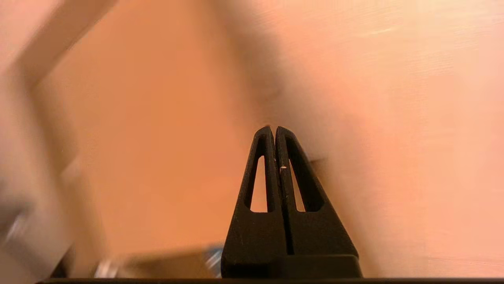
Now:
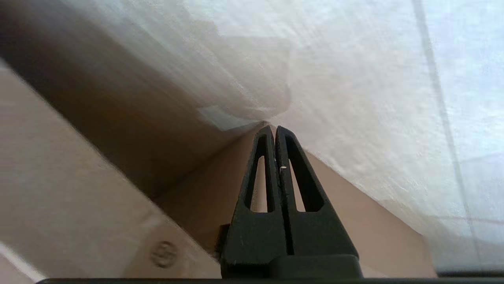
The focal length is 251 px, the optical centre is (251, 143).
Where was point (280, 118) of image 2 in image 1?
hidden
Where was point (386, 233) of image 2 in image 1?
out of view
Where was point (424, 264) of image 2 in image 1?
out of view
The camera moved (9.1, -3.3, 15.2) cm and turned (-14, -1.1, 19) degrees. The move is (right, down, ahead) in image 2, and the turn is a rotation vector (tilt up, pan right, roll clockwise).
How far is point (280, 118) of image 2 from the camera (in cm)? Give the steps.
In image 1: hidden, so can't triangulate
Estimated depth ≈ 21.3 cm
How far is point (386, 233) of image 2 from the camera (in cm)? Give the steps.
In image 1: out of view, so can't triangulate
Estimated depth ≈ 25.8 cm
